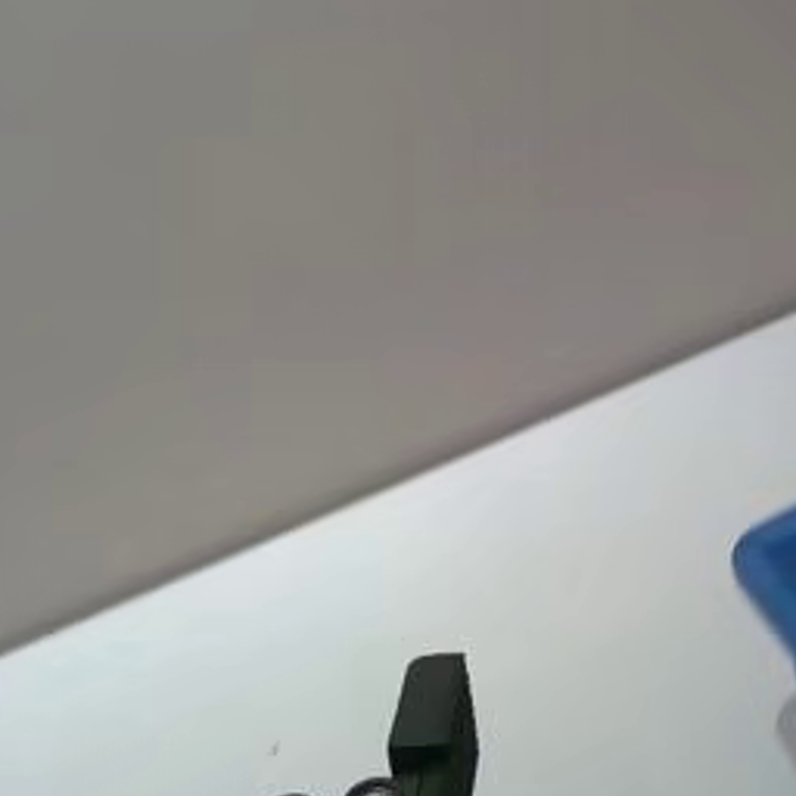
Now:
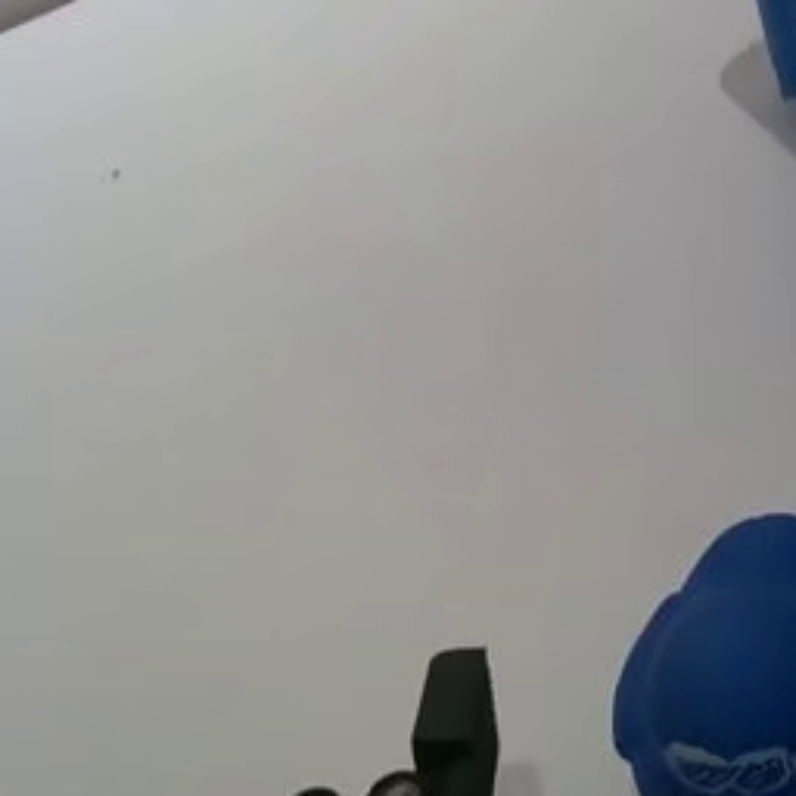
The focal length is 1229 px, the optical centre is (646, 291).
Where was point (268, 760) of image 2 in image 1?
out of view
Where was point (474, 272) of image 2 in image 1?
out of view
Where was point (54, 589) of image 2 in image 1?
out of view
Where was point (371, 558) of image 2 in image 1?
out of view
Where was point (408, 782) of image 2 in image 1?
on the gripper
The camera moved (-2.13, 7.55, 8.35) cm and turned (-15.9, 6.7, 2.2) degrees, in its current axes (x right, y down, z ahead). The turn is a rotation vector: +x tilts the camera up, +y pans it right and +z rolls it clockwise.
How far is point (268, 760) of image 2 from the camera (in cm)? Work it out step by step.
Match in image 1: out of view, so can't triangulate
Estimated depth ~ 19.5 cm
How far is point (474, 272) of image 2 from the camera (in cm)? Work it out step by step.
Match in image 1: out of view, so can't triangulate
Estimated depth ~ 26.8 cm
